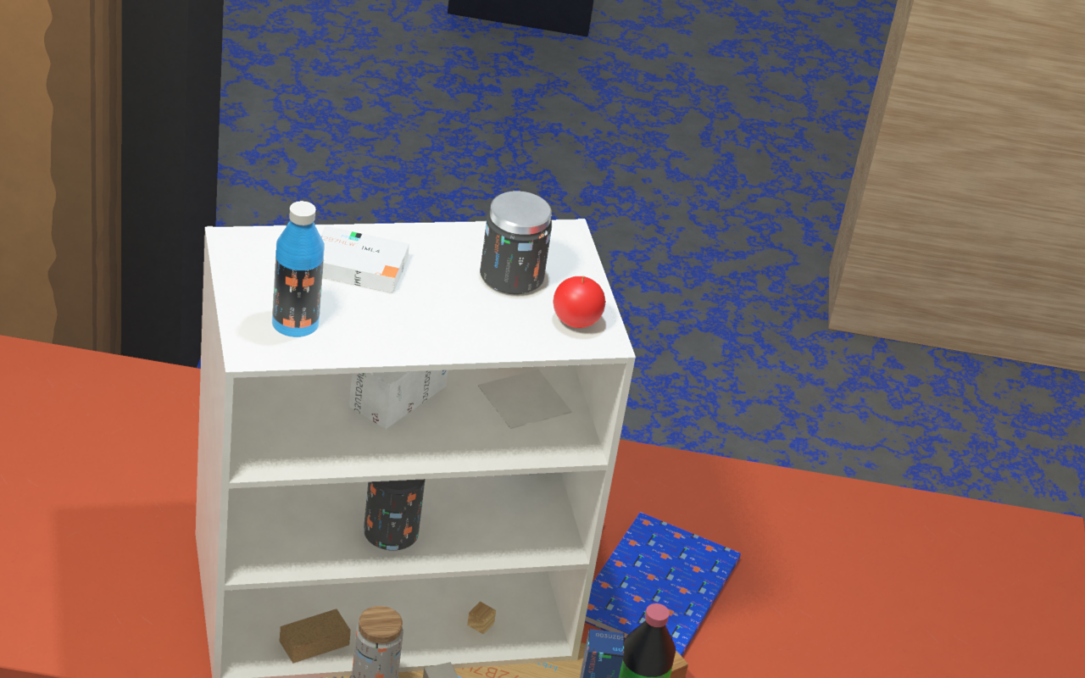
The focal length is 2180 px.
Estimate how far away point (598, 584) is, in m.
3.15
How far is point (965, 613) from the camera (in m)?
3.21
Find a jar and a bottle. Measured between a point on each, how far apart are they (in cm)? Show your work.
Jar: at (516, 242), depth ≈ 271.2 cm
Bottle: at (298, 274), depth ≈ 259.0 cm
Offset in the image plane ≈ 26.1 cm
Depth offset = 271.2 - 259.0 = 12.2 cm
Distance = √(offset in the image plane² + depth offset²) = √(26.1² + 12.2²) = 28.8 cm
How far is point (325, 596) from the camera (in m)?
3.06
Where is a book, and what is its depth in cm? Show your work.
Pixel: (660, 578)
Edge pixels: (605, 564), (710, 607)
Size in the image = √((710 - 605)² + (607 - 564)²) = 113 px
Actual size ≈ 16.6 cm
Distance from the camera = focal length · actual size / size in the image = 2180 · 16.6 / 113 = 320.2 cm
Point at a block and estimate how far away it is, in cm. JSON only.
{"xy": [481, 617], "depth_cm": 303.0}
